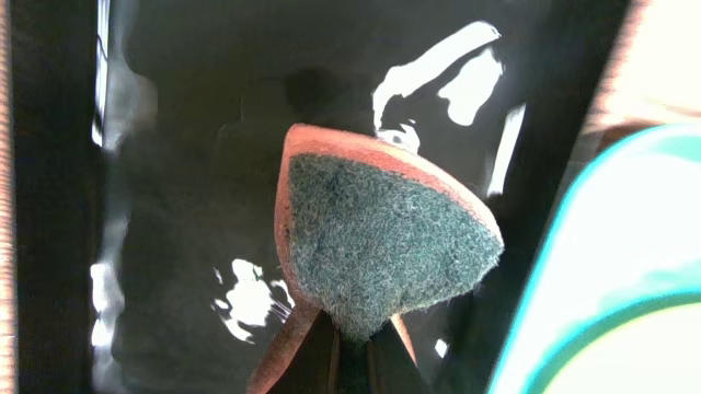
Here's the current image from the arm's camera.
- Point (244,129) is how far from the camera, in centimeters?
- about 15.1 centimeters
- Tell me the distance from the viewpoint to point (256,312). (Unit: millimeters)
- about 175 millimeters
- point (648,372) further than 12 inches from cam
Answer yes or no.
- no
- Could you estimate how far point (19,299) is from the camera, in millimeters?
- about 129 millimeters
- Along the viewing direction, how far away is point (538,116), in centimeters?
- about 14.2 centimeters
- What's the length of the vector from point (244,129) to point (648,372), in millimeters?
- about 246 millimeters
